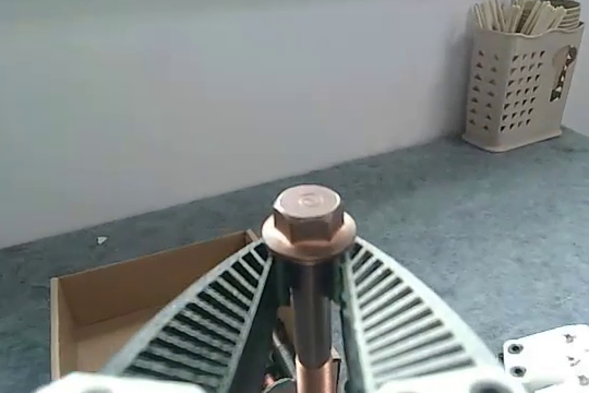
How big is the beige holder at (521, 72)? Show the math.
Real size ≈ 15.3 cm
Edges: (516, 147), (528, 36)
Size in pixels = √((528 - 516)² + (147 - 36)²) = 112 px
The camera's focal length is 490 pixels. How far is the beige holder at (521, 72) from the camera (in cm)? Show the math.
Depth = focal length · real size / size in pixels = 490 · 15.3 / 112 = 66.9 cm
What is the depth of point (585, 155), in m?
0.675
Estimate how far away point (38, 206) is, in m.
0.464
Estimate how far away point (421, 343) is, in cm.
8.8
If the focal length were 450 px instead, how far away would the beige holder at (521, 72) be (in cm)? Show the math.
Depth = focal length · real size / size in pixels = 450 · 15.3 / 112 = 61.5 cm
